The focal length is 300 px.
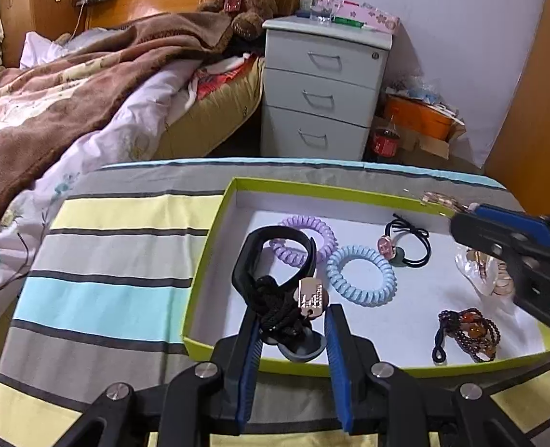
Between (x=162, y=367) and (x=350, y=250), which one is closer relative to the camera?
(x=162, y=367)

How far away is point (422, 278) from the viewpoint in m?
0.22

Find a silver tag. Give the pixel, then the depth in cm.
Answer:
[310, 296], 11.3 cm

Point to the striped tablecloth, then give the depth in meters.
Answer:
(114,291), 0.199 meters

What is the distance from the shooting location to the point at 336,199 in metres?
0.25

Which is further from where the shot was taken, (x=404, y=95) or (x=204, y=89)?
(x=404, y=95)

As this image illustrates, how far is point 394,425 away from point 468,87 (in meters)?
1.44

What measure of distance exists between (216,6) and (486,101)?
4.018 ft

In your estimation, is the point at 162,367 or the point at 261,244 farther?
the point at 261,244

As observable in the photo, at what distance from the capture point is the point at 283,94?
935 mm

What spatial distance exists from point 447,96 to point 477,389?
1407mm

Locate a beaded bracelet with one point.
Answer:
(468, 334)

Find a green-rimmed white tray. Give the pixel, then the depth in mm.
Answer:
(220, 237), 223 mm

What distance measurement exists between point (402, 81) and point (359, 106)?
1.410 ft

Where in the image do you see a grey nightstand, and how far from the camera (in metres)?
(321,83), 0.865 metres

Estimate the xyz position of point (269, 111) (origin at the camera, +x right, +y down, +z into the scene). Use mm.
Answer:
(-24, -396, 998)

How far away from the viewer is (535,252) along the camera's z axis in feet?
0.28

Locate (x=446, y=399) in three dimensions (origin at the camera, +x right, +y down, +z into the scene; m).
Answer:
(0.047, 0.048, 0.061)

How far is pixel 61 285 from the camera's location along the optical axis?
19.7cm

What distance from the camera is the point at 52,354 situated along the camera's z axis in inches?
6.10

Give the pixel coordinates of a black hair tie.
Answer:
(410, 242)

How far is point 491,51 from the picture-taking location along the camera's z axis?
0.86 metres

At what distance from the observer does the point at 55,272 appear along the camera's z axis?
0.20m
